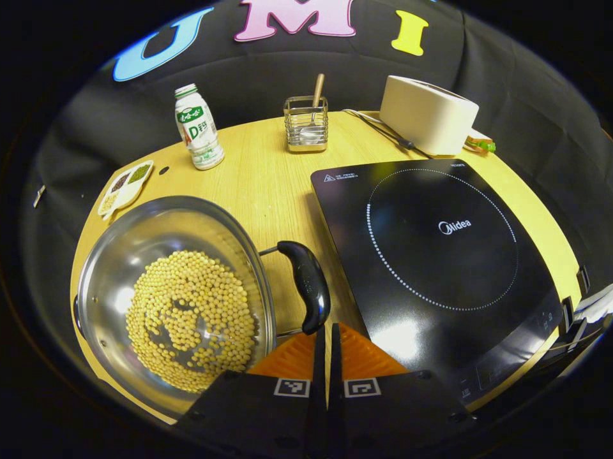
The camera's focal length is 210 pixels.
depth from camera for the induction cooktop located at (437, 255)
158 millimeters.
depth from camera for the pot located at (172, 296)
193 millimeters.
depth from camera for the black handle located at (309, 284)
126 millimeters.
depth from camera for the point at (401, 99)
312 millimeters.
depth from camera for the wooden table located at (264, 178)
322 millimeters.
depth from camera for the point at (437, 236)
170 millimeters.
